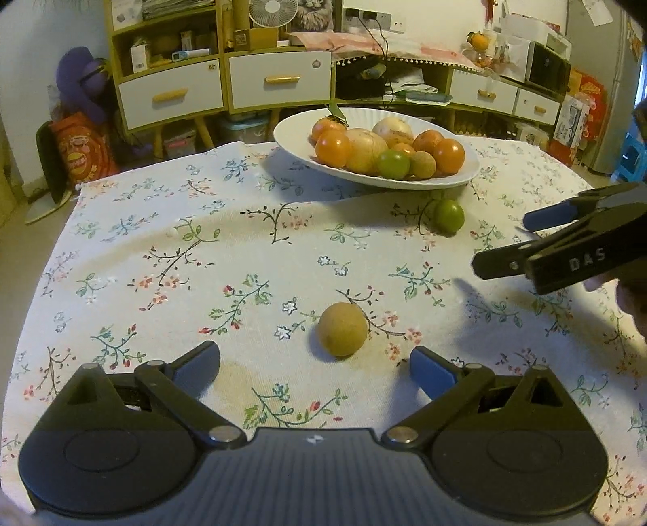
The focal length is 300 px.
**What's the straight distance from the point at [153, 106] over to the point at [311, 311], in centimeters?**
approx 104 cm

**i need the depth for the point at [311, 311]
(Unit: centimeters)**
18 cm from the camera.

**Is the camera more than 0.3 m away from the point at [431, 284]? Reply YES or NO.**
NO.

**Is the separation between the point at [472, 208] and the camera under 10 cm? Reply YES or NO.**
NO.

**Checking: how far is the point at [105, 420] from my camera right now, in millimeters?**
Close to 54 mm.

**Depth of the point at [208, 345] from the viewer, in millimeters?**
It's about 129 mm away.

